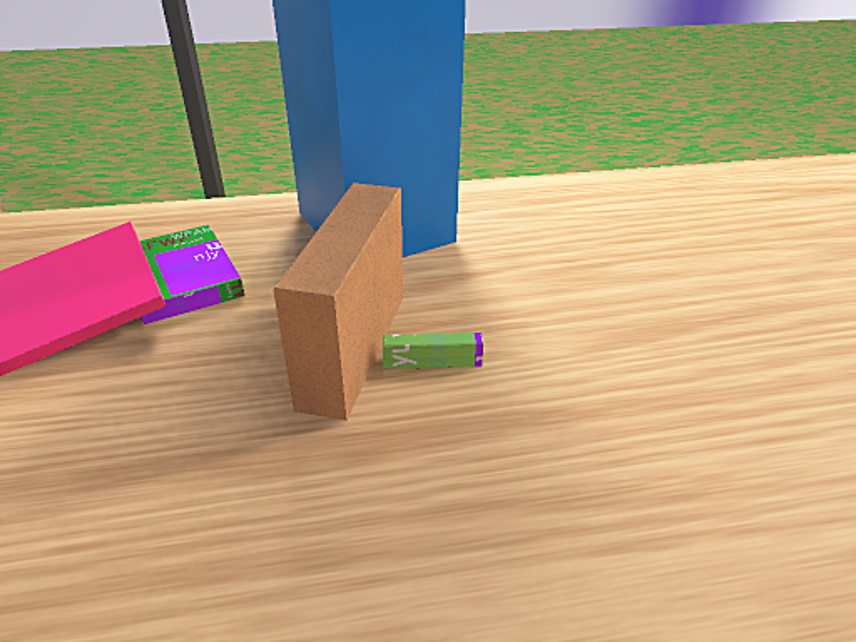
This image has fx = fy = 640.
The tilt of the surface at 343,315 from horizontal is 89°.
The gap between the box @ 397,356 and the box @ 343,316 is 0.005 m.
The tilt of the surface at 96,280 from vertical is 80°.
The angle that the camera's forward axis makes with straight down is 53°.
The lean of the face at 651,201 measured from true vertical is 90°.
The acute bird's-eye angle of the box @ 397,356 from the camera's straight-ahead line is 87°.
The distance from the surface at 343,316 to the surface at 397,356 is 0.074 m.
